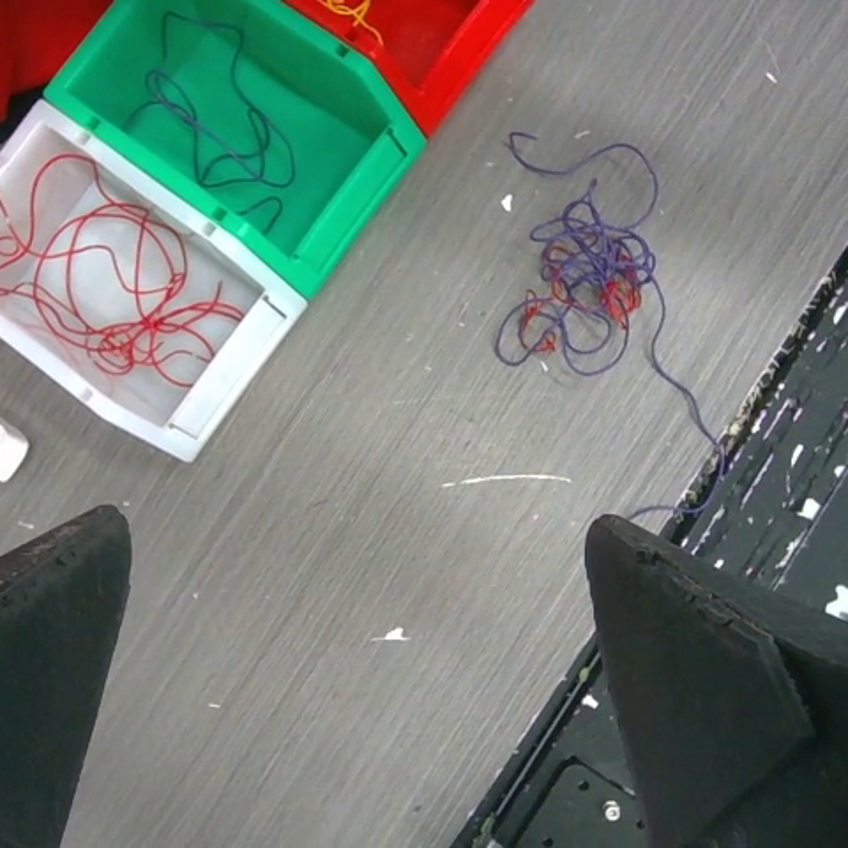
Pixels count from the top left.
Question: How far should the hand move laterally to line up with the red bin at <426, 39>?
A) left 4 cm
B) right 4 cm
Answer: B) right 4 cm

Question: How much lateral travel brings the tool tip in line with the green plastic bin at <292, 105>?
A) left 5 cm
B) right 5 cm
Answer: A) left 5 cm

Question: teleop check: sideways distance from claw to the white plastic bin at <172, 414>?
A) left 11 cm
B) right 11 cm
Answer: A) left 11 cm

Question: In the approach direction, what's the distance between the fingertips and the red bin at <426, 39>?
A) 81 cm
B) 42 cm
Answer: B) 42 cm

Question: Forward distance along the gripper's pointing direction, fingertips to the green plastic bin at <292, 105>?
A) 39 cm
B) 56 cm
C) 116 cm
D) 81 cm
Answer: A) 39 cm

